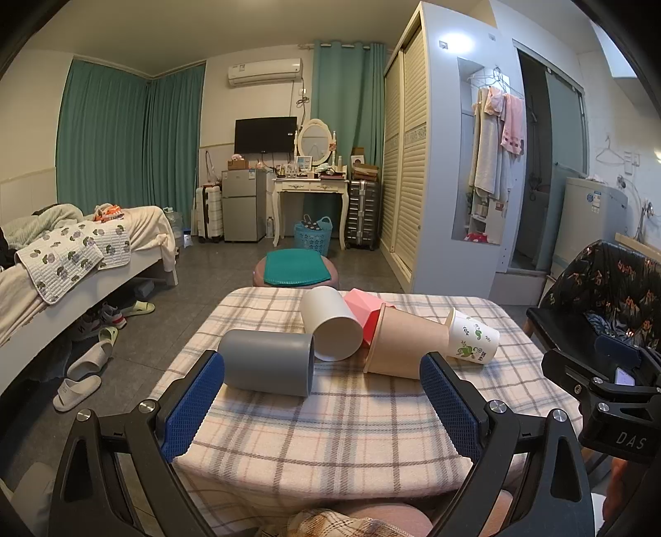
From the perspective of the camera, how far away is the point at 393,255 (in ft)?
6.95

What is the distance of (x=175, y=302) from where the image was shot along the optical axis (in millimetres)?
1447

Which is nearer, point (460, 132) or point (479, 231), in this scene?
point (460, 132)

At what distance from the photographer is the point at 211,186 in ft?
8.12

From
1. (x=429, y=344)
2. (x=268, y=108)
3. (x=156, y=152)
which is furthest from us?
(x=156, y=152)

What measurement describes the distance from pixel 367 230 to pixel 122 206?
3104mm

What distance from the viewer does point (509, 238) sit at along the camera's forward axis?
4.381 ft

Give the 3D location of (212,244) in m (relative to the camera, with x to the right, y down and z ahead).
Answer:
(-1.243, -0.443, 2.695)

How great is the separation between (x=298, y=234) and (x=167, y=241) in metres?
1.08

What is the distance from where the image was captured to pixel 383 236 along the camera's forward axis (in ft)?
8.31

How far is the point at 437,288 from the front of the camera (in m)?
1.50

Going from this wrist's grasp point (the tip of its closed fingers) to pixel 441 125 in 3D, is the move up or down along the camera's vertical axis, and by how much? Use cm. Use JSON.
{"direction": "up", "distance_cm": 91.2}

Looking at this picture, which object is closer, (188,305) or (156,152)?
(188,305)

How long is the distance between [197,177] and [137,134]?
1217 millimetres

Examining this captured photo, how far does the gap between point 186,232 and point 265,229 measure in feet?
3.68

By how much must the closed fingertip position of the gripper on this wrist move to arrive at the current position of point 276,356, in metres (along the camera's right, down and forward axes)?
(-0.045, 0.038, 0.114)

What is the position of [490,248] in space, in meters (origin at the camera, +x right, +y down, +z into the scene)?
(1.091, -0.221, 1.360)

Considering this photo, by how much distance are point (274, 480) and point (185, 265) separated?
2266mm

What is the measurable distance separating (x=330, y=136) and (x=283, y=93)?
80.7cm

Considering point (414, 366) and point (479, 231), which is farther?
point (479, 231)

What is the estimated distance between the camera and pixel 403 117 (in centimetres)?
172.1

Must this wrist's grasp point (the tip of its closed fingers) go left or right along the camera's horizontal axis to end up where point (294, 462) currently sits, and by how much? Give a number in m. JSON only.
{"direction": "left", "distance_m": 0.024}

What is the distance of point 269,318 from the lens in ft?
1.38

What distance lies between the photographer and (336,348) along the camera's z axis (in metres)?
0.32

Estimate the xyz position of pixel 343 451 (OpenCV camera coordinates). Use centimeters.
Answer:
(2.2, 16.0, 20.3)

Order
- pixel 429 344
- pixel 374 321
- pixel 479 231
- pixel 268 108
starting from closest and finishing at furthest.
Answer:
pixel 429 344
pixel 374 321
pixel 479 231
pixel 268 108

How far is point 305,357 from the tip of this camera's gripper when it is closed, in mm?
119
